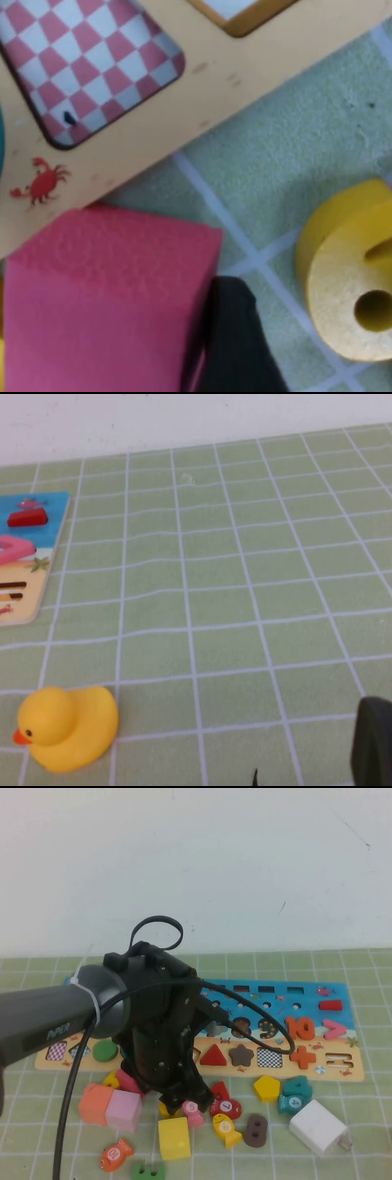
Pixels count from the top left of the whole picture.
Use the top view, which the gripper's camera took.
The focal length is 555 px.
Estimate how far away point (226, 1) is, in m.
0.110
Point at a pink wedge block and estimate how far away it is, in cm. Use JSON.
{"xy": [105, 301], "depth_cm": 9.4}
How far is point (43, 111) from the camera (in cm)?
12.3
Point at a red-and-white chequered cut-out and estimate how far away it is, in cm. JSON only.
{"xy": [86, 54], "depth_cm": 11.7}
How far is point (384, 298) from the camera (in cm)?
12.3
